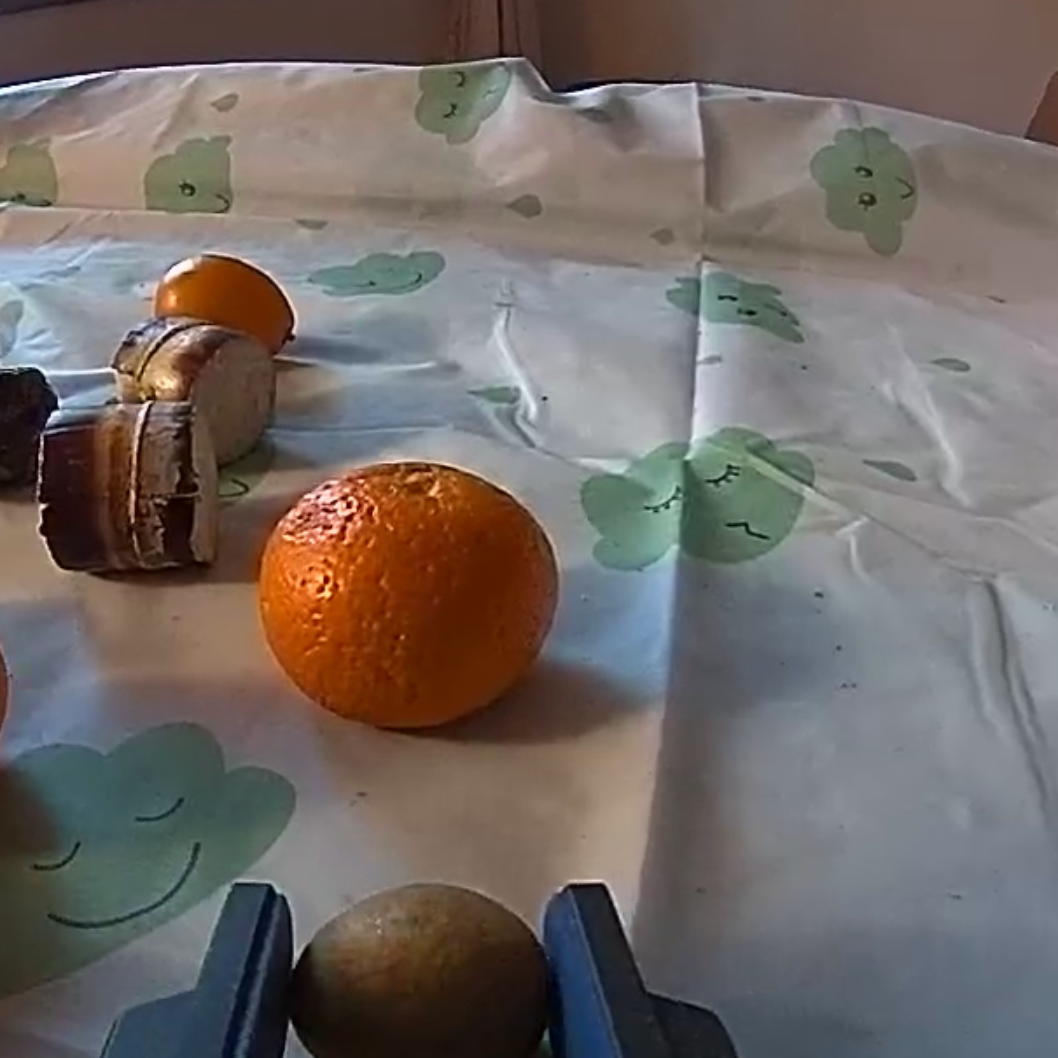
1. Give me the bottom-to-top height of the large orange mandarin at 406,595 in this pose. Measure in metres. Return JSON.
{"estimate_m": 0.033}
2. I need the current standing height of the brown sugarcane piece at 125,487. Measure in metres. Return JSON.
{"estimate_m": 0.030}
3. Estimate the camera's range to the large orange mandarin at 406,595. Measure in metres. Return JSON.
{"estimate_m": 0.153}
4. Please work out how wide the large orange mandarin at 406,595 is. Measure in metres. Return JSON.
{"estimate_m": 0.045}
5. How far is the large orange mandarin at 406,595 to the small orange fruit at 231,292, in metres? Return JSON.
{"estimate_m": 0.166}
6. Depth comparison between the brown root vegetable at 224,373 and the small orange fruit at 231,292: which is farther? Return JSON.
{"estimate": "small orange fruit"}
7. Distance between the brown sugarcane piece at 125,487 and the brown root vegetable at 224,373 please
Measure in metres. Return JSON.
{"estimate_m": 0.054}
